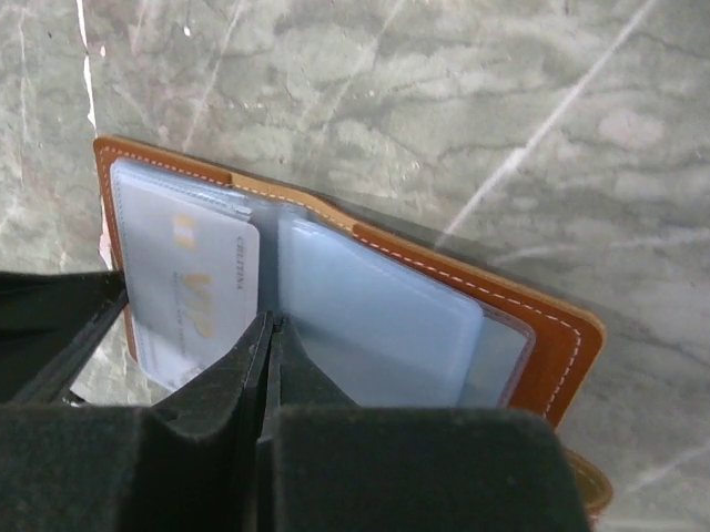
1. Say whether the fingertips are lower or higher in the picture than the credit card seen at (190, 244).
The fingertips are lower in the picture.
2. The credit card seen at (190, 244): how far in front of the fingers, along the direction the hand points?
Moving straight along its axis, the tool tip reaches the level of the credit card seen at (190, 244) after 20 millimetres.
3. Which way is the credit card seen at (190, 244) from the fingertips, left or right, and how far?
The off-center distance of the credit card seen at (190, 244) from the gripper centerline is 26 millimetres left.
